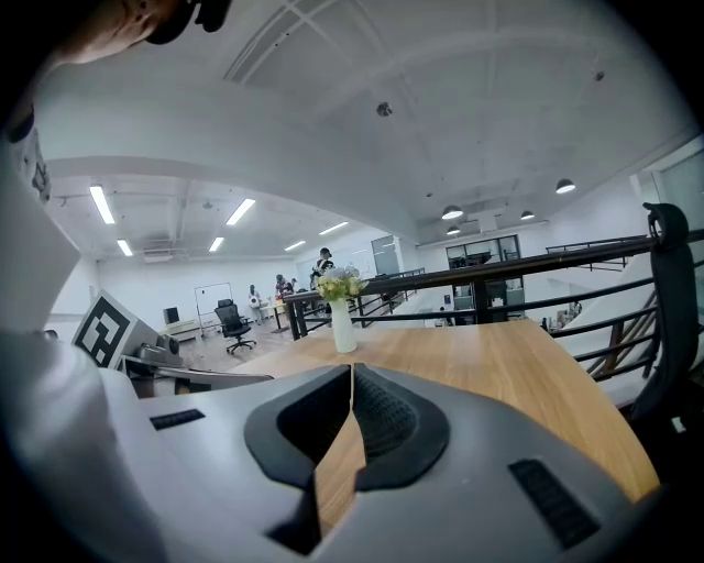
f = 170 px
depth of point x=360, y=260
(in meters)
roughly 5.2 m

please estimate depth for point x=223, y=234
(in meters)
roughly 4.2 m

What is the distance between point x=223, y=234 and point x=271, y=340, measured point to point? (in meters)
roughly 3.6 m

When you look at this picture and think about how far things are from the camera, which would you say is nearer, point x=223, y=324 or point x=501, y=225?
point x=223, y=324

